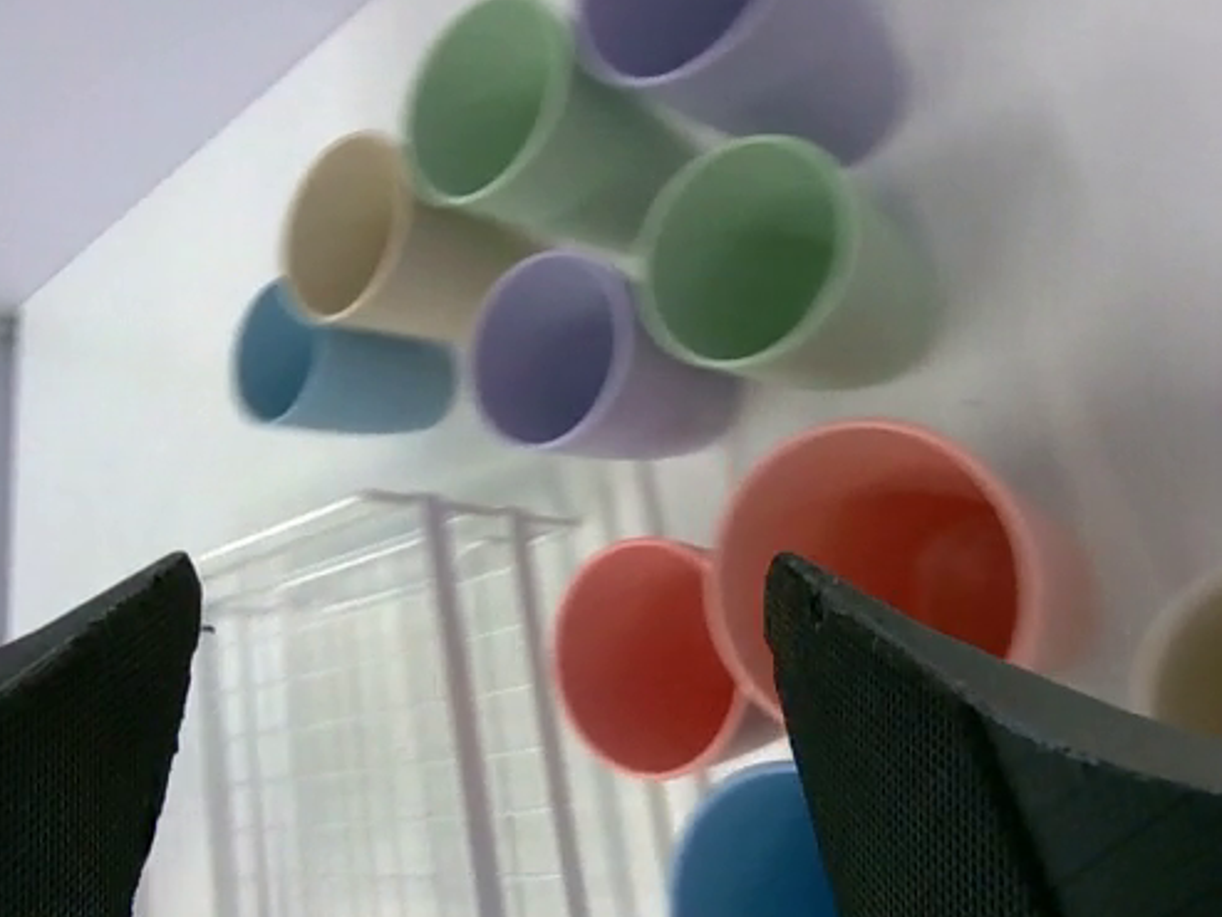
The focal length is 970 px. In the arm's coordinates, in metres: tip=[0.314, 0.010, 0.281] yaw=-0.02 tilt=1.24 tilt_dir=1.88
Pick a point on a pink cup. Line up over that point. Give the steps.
Pink cup: at (878, 499)
Going straight down, the gripper lands at: (1003, 630)
Gap right in the picture ≈ -0.016 m
Gap up in the picture ≈ 0.041 m
Picture right, in the arm's axes = (cos(yaw), sin(yaw)) = (cos(-0.02), sin(-0.02)) = (1.000, -0.020)
Picture up, in the arm's axes = (-sin(yaw), cos(yaw)) = (0.020, 1.000)
Move = gap right × picture right + gap up × picture up = -0.016 × (1.000, -0.020) + 0.041 × (0.020, 1.000) = (-0.015, 0.041) m
Goal = tip + move = (0.314, 0.010) + (-0.015, 0.041) = (0.299, 0.051) m
Length of the move = √((-0.015)² + 0.041²) = 0.044 m
Lined up before the move (within 0.02 m)? 0.044 ≥ 0.02, so no
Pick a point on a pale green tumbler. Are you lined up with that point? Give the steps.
Pale green tumbler: at (779, 276)
Going straight down, the gripper lands at: (1003, 630)
Gap right in the picture ≈ -0.058 m
Gap up in the picture ≈ 0.142 m
Picture right, in the arm's axes = (cos(yaw), sin(yaw)) = (cos(-0.02), sin(-0.02)) = (1.000, -0.020)
Picture up, in the arm's axes = (-sin(yaw), cos(yaw)) = (0.020, 1.000)
Move = gap right × picture right + gap up × picture up = -0.058 × (1.000, -0.020) + 0.142 × (0.020, 1.000) = (-0.055, 0.143) m
Goal = tip + move = (0.314, 0.010) + (-0.055, 0.143) = (0.259, 0.153) m
Length of the move = √((-0.055)² + 0.143²) = 0.153 m
Lined up (within 0.02 m)? 0.153 ≥ 0.02, so no
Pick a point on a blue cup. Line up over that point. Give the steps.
Blue cup: at (392, 385)
Going straight down, the gripper lands at: (1003, 630)
Gap right in the picture ≈ -0.264 m
Gap up in the picture ≈ 0.135 m
Picture right, in the arm's axes = (cos(yaw), sin(yaw)) = (cos(-0.02), sin(-0.02)) = (1.000, -0.020)
Picture up, in the arm's axes = (-sin(yaw), cos(yaw)) = (0.020, 1.000)
Move = gap right × picture right + gap up × picture up = -0.264 × (1.000, -0.020) + 0.135 × (0.020, 1.000) = (-0.261, 0.140) m
Goal = tip + move = (0.314, 0.010) + (-0.261, 0.140) = (0.053, 0.150) m
Length of the move = √((-0.261)² + 0.140²) = 0.296 m
Lined up before the move (within 0.02 m)? 0.296 ≥ 0.02, so no
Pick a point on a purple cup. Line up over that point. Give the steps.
Purple cup: at (571, 375)
Going straight down, the gripper lands at: (1003, 630)
Gap right in the picture ≈ -0.149 m
Gap up in the picture ≈ 0.115 m
Picture right, in the arm's axes = (cos(yaw), sin(yaw)) = (cos(-0.02), sin(-0.02)) = (1.000, -0.020)
Picture up, in the arm's axes = (-sin(yaw), cos(yaw)) = (0.020, 1.000)
Move = gap right × picture right + gap up × picture up = -0.149 × (1.000, -0.020) + 0.115 × (0.020, 1.000) = (-0.147, 0.118) m
Goal = tip + move = (0.314, 0.010) + (-0.147, 0.118) = (0.167, 0.128) m
Length of the move = √((-0.147)² + 0.118²) = 0.189 m
Lined up before the move (within 0.02 m)? 0.189 ≥ 0.02, so no
